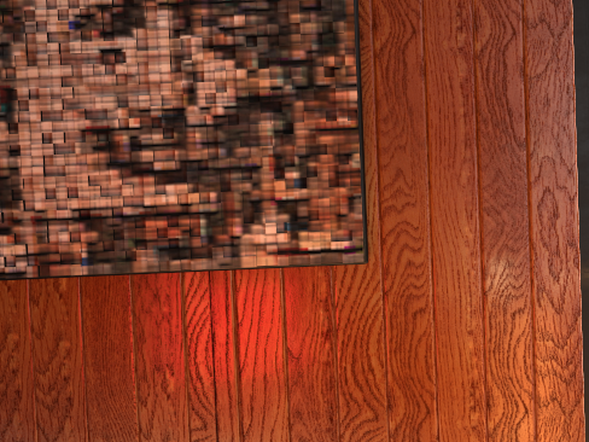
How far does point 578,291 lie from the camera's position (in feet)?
8.33

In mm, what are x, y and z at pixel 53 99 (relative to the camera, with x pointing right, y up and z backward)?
(-543, 276, -2461)

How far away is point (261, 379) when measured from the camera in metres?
2.58

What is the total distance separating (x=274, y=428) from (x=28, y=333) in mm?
621

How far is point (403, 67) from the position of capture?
2500 mm

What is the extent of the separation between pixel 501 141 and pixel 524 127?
65 mm

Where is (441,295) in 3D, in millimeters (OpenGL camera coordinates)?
(351, -177, -2550)

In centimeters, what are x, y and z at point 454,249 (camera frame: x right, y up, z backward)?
(38, -7, -254)

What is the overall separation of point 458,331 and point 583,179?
48 centimetres

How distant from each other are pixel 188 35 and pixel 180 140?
24cm

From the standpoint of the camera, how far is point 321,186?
8.09 feet

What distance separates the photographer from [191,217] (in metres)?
2.49

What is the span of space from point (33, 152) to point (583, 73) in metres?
1.31

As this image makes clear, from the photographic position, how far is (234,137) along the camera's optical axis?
2460 millimetres

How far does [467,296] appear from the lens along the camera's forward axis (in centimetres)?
255

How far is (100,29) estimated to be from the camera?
8.03 ft

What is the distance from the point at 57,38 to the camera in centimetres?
246

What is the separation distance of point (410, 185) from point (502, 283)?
1.06 feet
